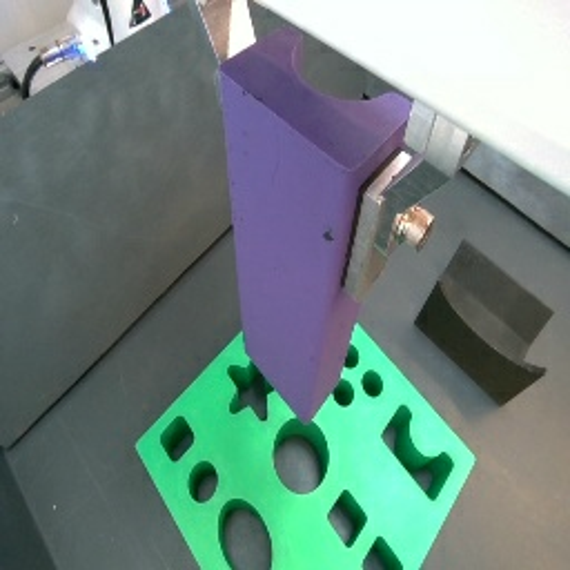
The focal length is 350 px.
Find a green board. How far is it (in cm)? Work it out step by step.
Pixel: (212, 437)
Endpoints: (136, 447), (466, 447)
Apparent span = 466 - 136 = 330 px
Actual span ~ 30.8 cm
Distance from the camera = focal length * actual span / apparent span = 350 * 30.8 / 330 = 32.7 cm
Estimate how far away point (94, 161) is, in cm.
38.2
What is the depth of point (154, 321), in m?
0.428
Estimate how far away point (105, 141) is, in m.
0.388
